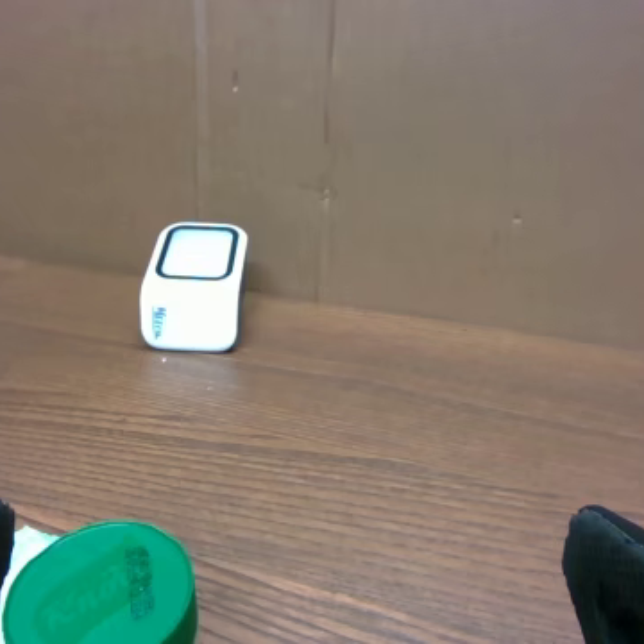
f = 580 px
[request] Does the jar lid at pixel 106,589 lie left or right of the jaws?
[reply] left
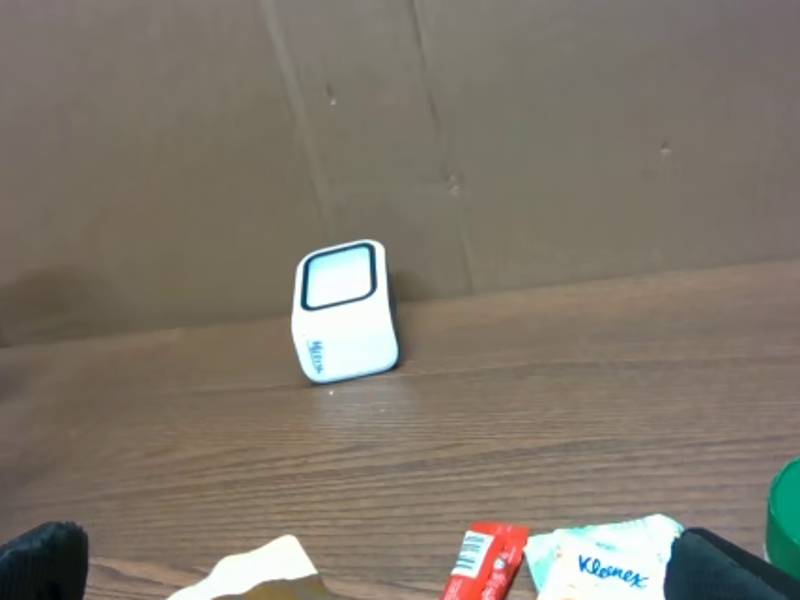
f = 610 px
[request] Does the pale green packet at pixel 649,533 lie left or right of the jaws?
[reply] right
